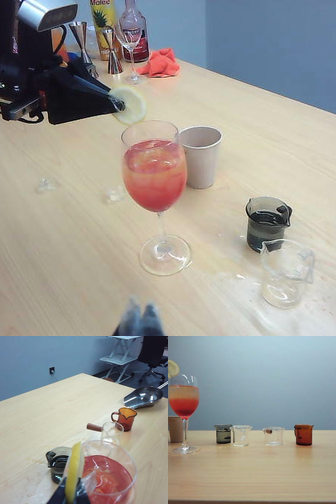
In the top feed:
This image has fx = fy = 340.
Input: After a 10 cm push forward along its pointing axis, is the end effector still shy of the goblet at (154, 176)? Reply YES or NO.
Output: YES
